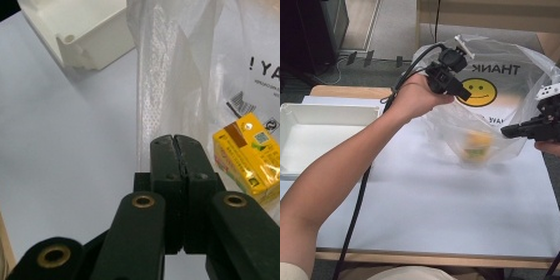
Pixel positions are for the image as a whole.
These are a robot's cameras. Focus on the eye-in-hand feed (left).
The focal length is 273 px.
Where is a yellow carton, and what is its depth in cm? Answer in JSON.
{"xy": [254, 160], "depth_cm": 21.2}
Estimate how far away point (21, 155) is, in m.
0.41
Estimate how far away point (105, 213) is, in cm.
33.7
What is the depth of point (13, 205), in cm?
37.1
